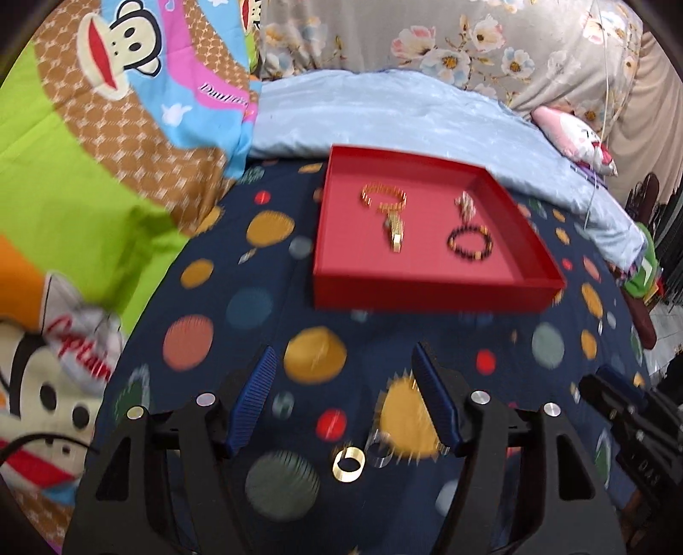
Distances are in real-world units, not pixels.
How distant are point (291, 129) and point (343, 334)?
36.5 centimetres

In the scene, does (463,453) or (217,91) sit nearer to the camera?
(463,453)

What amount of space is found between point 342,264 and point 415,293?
0.270ft

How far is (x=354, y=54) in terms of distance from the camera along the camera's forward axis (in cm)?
79.5

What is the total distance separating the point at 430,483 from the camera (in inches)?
5.11

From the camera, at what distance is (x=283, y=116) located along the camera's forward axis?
44.0cm

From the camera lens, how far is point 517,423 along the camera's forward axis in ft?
0.200

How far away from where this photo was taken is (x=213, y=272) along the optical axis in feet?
0.776

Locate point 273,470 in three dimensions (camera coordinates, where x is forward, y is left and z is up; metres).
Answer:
(0.131, 0.044, -0.125)

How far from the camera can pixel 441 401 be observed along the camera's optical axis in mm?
76

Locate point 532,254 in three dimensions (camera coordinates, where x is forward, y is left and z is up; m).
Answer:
(0.240, -0.217, 0.026)

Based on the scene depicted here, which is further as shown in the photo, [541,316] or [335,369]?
[541,316]

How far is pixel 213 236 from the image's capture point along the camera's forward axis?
0.893ft

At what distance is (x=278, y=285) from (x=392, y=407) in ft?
0.460

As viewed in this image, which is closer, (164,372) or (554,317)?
(164,372)

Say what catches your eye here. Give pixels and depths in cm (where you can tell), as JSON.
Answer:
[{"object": "spotted sheet", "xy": [239, 307], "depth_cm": 21.3}, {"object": "gold bracelet", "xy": [382, 198]}, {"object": "black bead bracelet", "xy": [469, 243]}, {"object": "gold ring", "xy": [348, 465]}, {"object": "red tray", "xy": [427, 294], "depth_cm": 19.6}]

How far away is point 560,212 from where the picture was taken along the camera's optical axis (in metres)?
0.394

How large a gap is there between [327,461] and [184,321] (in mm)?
162
